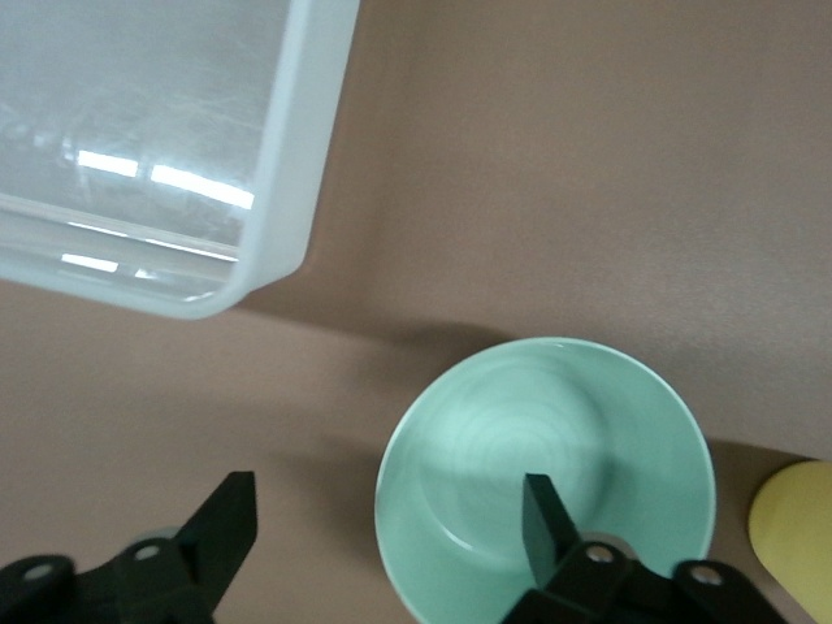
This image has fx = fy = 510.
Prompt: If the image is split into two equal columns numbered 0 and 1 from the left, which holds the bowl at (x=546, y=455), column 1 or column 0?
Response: column 1

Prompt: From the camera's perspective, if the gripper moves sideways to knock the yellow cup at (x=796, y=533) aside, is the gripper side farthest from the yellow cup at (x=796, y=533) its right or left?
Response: left

